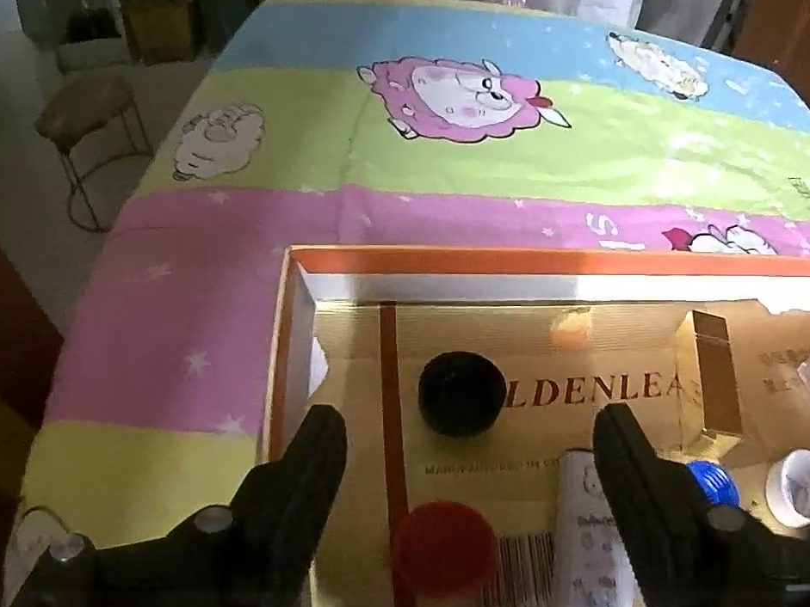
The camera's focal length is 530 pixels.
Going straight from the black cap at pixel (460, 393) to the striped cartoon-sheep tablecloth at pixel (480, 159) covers 15.0 centimeters.
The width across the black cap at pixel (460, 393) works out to 3.1 centimeters.
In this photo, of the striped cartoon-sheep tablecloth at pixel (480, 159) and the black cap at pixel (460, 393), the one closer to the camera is the black cap.
